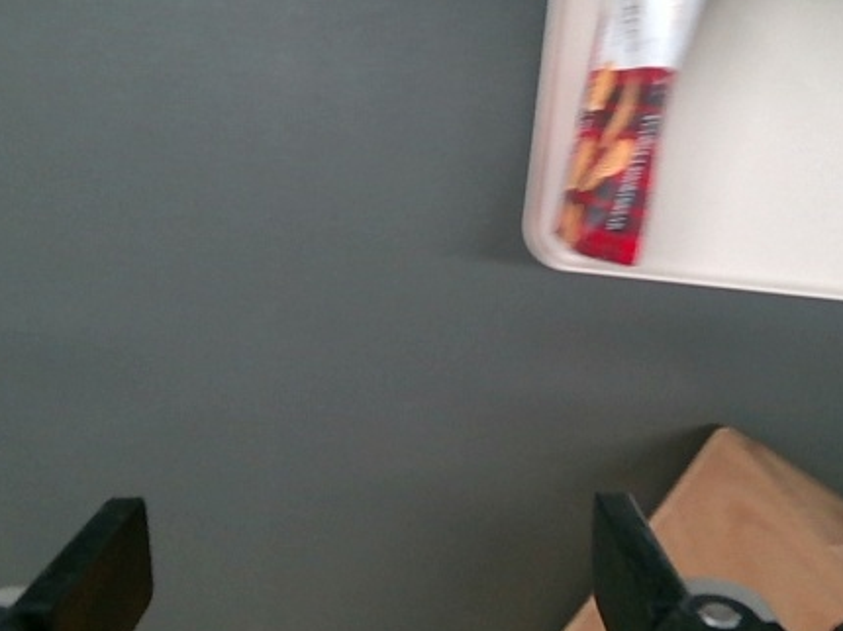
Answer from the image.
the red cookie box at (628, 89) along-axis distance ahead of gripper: 0.33 metres
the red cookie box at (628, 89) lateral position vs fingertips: 0.14 metres to the right
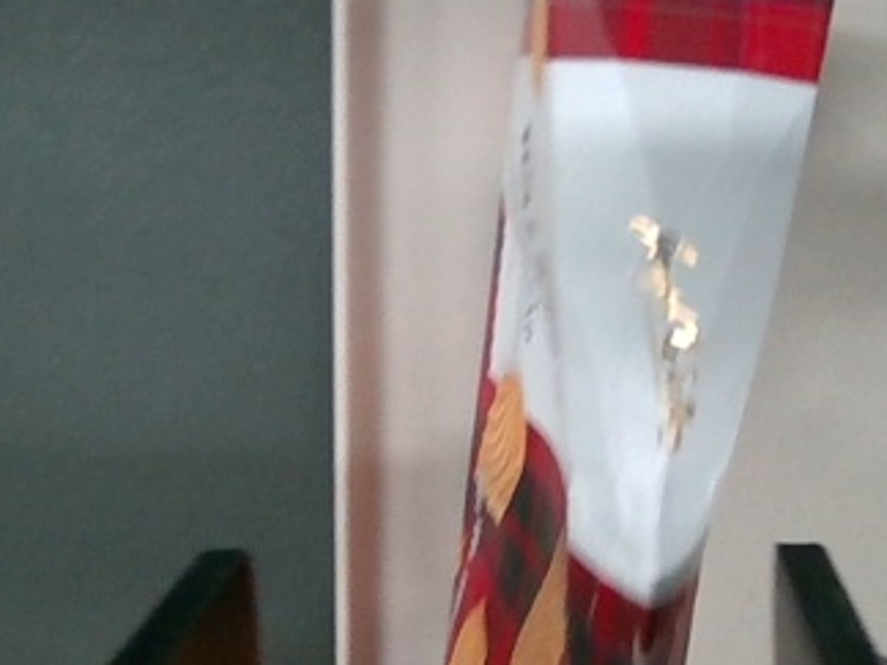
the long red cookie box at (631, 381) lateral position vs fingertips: 0.02 metres to the right
